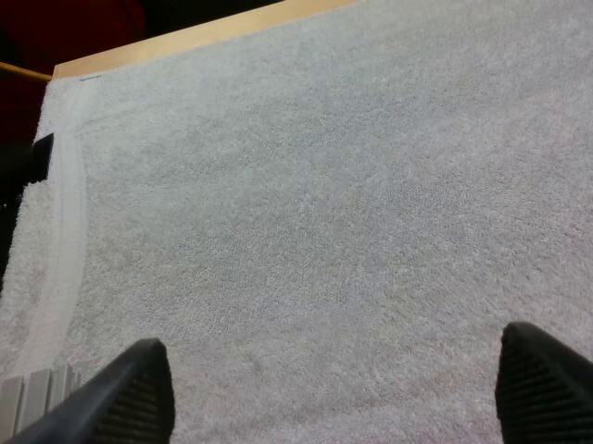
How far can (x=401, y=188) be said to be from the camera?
0.438 metres

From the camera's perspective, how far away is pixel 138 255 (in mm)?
445

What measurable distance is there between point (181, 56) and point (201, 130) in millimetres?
151

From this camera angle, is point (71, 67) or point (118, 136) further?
point (71, 67)

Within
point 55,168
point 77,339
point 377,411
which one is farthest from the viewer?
point 55,168

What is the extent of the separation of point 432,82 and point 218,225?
0.237 m

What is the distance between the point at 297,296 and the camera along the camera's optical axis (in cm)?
38.8

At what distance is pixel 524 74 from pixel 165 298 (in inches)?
14.15

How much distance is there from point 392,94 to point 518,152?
133 millimetres

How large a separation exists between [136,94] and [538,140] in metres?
0.406

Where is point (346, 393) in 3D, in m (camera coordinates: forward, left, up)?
(0.335, -0.023, -0.096)

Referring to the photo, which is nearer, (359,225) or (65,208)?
(359,225)

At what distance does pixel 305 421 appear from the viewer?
1.077 feet

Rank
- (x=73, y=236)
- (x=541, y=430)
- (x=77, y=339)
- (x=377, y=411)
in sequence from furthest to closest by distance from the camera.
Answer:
(x=73, y=236) → (x=77, y=339) → (x=377, y=411) → (x=541, y=430)

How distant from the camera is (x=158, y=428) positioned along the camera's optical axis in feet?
0.314

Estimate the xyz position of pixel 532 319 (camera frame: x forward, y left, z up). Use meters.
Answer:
(0.344, -0.135, -0.053)

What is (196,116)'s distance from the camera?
559mm

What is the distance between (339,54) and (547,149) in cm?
24.2

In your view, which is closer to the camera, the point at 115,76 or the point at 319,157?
the point at 319,157

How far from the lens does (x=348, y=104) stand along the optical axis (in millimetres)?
522

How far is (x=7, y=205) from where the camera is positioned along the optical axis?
52.1 centimetres

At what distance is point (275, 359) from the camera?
1.179 ft

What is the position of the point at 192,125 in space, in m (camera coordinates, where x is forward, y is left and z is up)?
(0.549, 0.112, 0.104)
